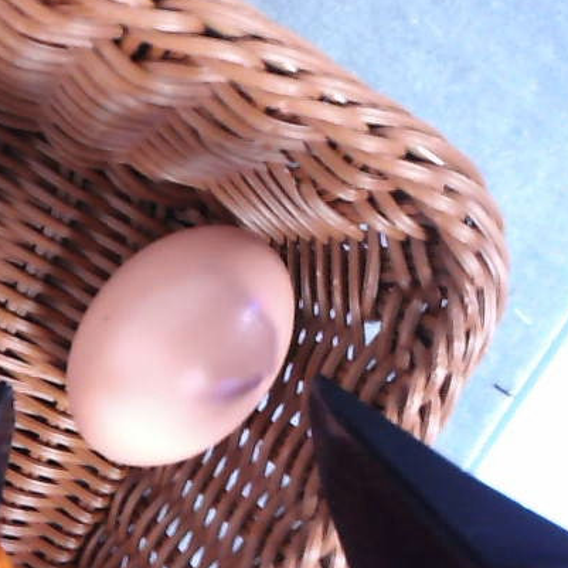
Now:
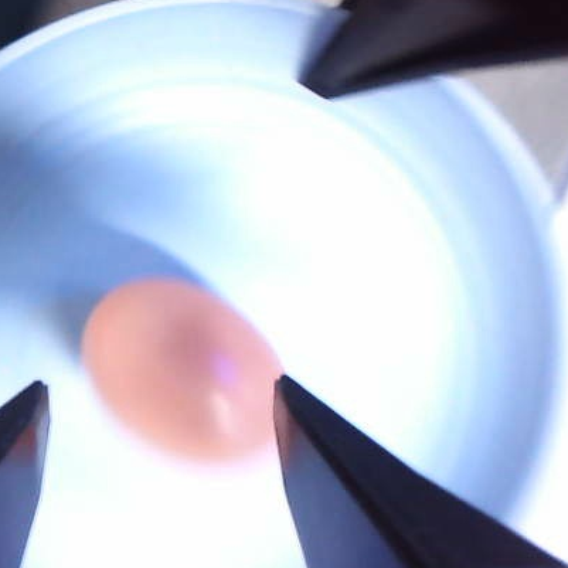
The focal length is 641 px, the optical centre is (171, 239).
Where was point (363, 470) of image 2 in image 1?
on the gripper
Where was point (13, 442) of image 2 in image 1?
on the gripper
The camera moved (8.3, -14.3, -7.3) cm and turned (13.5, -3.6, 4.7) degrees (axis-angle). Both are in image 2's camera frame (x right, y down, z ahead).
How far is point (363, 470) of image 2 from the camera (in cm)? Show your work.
In image 1: it moves with the camera, so can't triangulate
Depth ~ 8.9 cm
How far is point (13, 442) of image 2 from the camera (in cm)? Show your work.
In image 1: it moves with the camera, so can't triangulate
Depth ~ 9.9 cm
